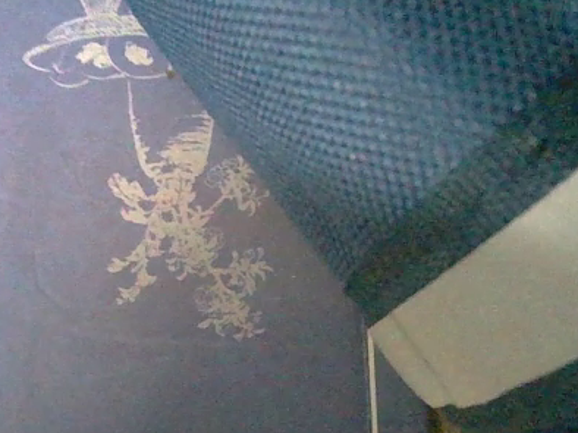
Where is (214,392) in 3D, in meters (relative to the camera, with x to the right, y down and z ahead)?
(-0.013, 0.032, 0.100)

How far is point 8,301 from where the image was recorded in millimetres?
94

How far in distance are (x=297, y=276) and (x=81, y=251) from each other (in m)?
0.039

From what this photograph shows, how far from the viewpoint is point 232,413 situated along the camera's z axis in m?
0.100

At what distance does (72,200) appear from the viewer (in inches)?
3.97

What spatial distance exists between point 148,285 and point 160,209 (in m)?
0.014

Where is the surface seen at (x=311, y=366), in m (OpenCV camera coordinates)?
(0.004, 0.028, 0.106)

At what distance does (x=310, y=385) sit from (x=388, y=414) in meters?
0.015

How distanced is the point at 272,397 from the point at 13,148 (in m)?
0.065

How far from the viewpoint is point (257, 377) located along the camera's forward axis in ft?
0.334

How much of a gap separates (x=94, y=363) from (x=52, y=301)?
0.013 m

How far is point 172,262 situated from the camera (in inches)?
4.03

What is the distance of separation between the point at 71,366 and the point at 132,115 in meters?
0.047

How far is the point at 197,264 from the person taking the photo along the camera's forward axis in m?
0.103

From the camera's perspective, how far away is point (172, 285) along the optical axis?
0.101 metres

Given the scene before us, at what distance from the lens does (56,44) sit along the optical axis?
0.350 feet

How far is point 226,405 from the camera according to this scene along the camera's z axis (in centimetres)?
10.0

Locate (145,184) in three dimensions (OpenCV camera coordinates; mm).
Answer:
(-26, -6, 104)
